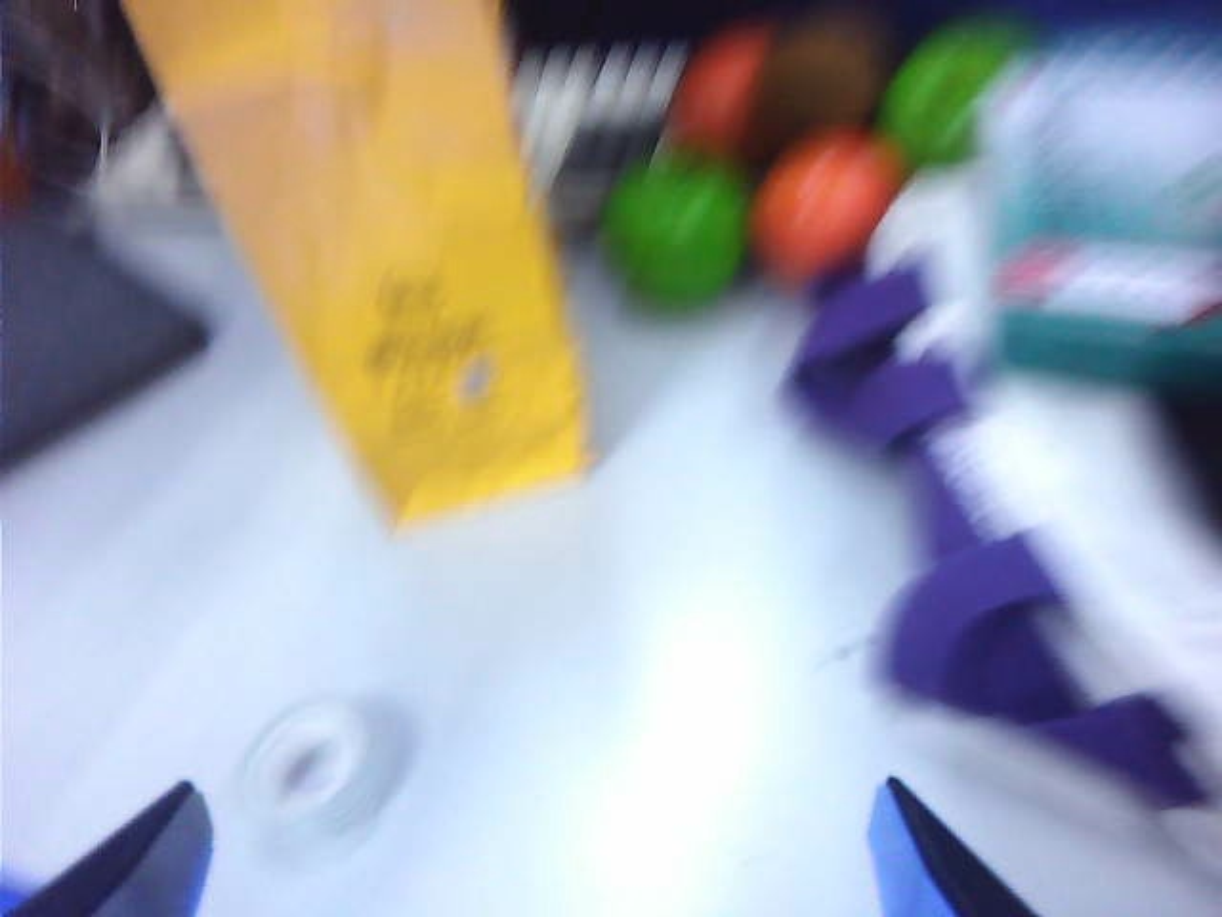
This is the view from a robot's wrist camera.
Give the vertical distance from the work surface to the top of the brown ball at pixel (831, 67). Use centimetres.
12.4 centimetres
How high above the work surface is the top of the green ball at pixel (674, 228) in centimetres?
6.8 centimetres
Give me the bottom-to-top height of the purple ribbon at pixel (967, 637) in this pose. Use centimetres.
6.4 centimetres
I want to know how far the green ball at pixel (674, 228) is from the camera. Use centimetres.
44.1 centimetres
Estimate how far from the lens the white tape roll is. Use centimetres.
31.2 centimetres
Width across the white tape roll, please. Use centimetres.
5.8 centimetres
